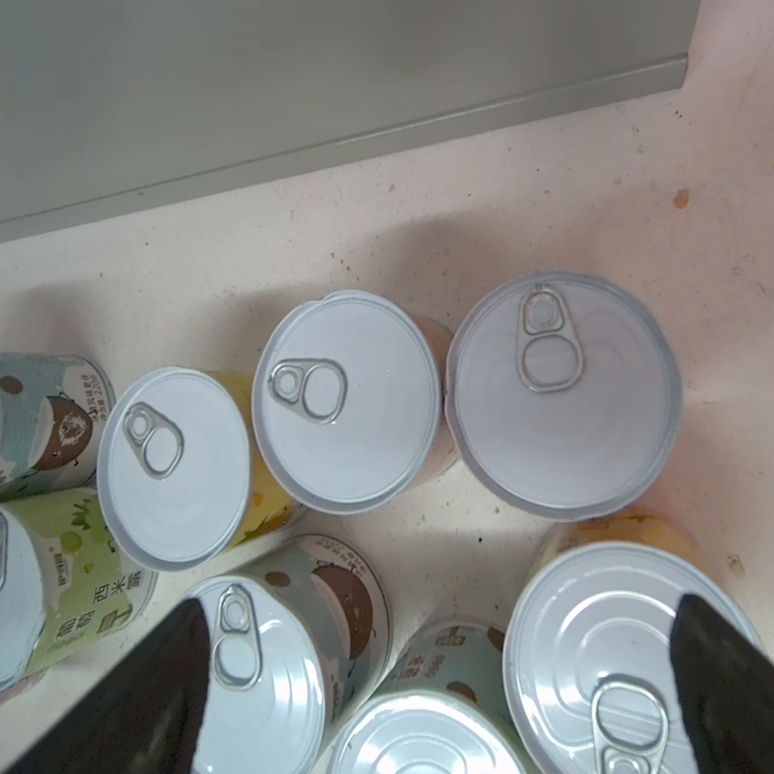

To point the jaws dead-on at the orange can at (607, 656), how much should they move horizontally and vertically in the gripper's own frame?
Go 55 mm right and 68 mm down.
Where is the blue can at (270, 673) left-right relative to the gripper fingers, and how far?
Roughly 56 mm left for the blue can at (270, 673).
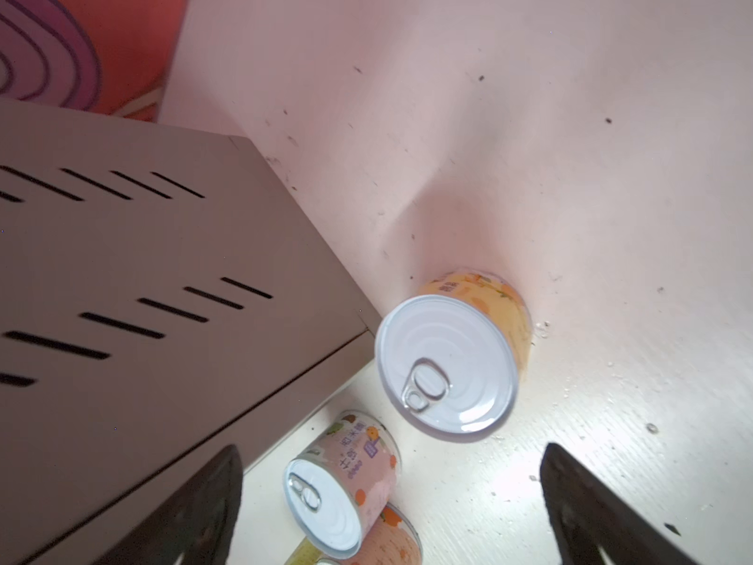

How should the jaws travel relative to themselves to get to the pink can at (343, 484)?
Move the gripper 27 mm left, 126 mm down and 74 mm forward.
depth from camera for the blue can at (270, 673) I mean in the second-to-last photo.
I'd say 192 mm.
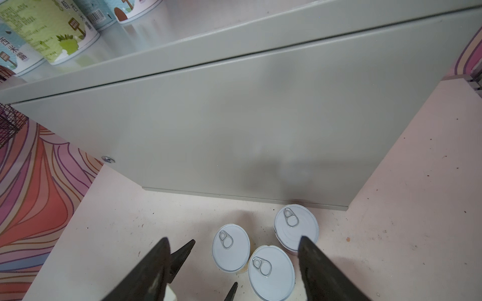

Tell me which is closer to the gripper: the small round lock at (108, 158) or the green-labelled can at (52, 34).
The green-labelled can is nearer.
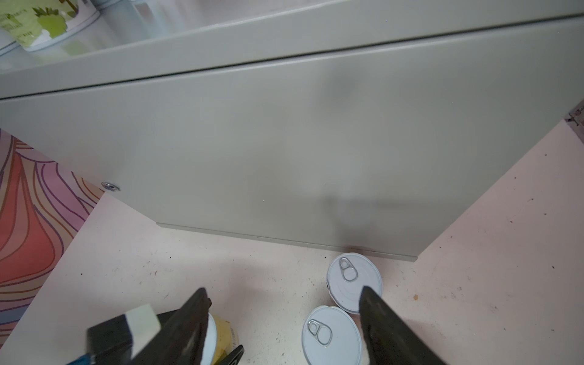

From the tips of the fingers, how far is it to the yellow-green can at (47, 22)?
Roughly 278 mm.
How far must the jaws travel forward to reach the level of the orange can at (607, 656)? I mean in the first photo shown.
It's 39 mm.
